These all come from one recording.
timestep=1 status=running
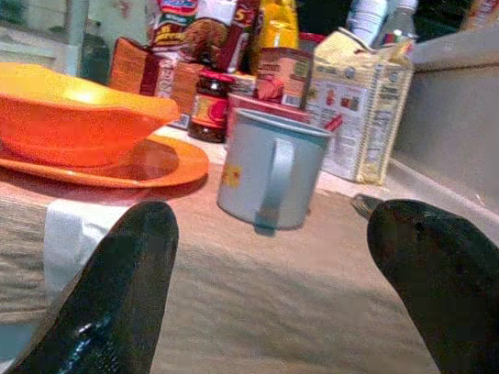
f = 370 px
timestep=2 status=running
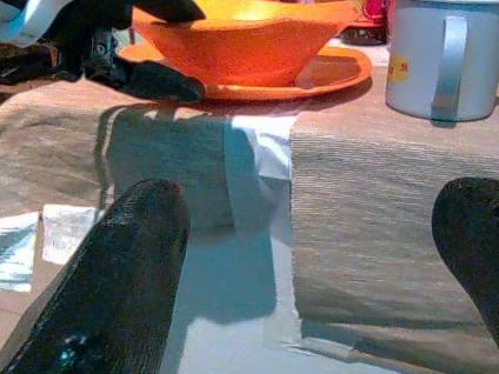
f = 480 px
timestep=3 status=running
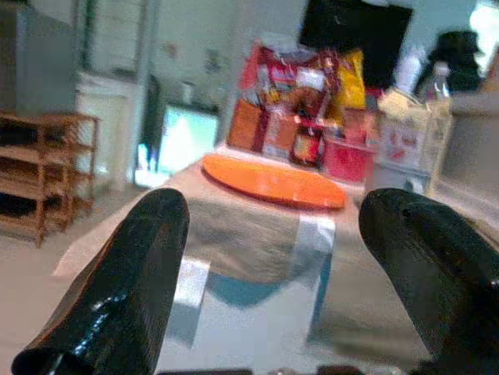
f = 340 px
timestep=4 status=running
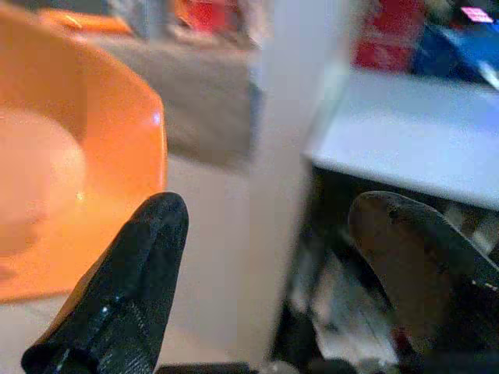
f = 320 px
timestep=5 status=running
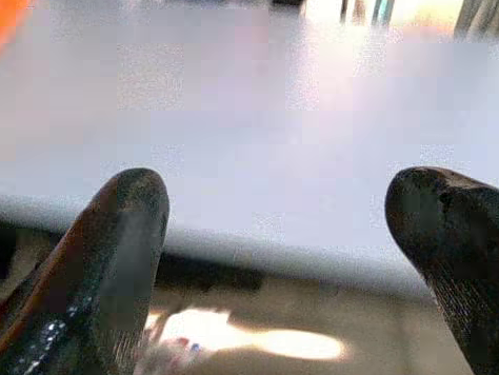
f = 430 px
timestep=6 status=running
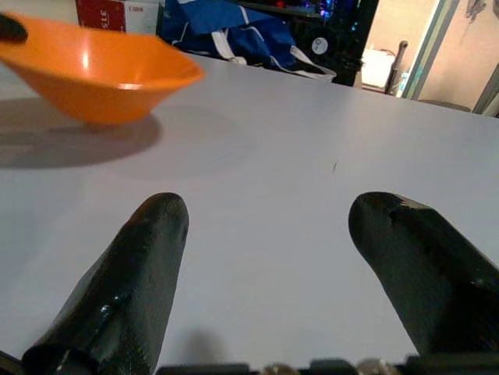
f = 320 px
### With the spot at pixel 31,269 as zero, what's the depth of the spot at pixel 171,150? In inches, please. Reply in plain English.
The front-to-back separation from the spot at pixel 31,269 back to the spot at pixel 171,150 is 5.8 in.

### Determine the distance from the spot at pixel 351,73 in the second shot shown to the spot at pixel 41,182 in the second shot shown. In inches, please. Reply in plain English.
The distance of the spot at pixel 351,73 in the second shot shown from the spot at pixel 41,182 in the second shot shown is about 10.2 in.

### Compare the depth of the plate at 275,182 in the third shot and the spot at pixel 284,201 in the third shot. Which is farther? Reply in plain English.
Of the pair the plate at 275,182 in the third shot and the spot at pixel 284,201 in the third shot, the one farther out is the plate at 275,182 in the third shot.

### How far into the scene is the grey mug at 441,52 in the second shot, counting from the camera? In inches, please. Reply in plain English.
The grey mug at 441,52 in the second shot is at a depth of 11.4 in.

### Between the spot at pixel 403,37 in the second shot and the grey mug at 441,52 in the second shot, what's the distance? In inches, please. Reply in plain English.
Measured point to point, the spot at pixel 403,37 in the second shot and the grey mug at 441,52 in the second shot are 1.2 in apart.

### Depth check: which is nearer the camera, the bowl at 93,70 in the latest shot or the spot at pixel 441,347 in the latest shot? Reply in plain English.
The bowl at 93,70 in the latest shot and the spot at pixel 441,347 in the latest shot differ in depth, and the closer of them is the spot at pixel 441,347 in the latest shot.

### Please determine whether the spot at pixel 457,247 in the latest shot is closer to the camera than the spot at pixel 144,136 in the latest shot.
Yes

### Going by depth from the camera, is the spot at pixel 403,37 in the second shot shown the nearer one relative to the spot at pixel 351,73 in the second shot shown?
Yes

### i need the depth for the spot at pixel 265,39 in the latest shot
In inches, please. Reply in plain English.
The camera sees the spot at pixel 265,39 in the latest shot at a depth of 34.0 in.

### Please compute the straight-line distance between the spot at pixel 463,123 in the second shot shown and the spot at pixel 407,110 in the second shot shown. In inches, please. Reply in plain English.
The segment joining the spot at pixel 463,123 in the second shot shown and the spot at pixel 407,110 in the second shot shown has a length of 1.5 in.

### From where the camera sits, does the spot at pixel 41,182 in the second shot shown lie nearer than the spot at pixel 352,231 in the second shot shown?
No

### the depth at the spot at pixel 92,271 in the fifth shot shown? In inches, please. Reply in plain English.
From where the picture was taken, the spot at pixel 92,271 in the fifth shot shown is about 2.5 in away.

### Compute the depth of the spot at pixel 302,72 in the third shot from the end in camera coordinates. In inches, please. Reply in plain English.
The depth of the spot at pixel 302,72 in the third shot from the end is 17.9 in.

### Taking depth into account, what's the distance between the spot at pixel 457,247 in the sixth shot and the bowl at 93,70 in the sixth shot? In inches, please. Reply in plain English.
From the spot at pixel 457,247 in the sixth shot to the bowl at 93,70 in the sixth shot it is 15.4 in.

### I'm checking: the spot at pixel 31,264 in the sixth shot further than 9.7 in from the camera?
No

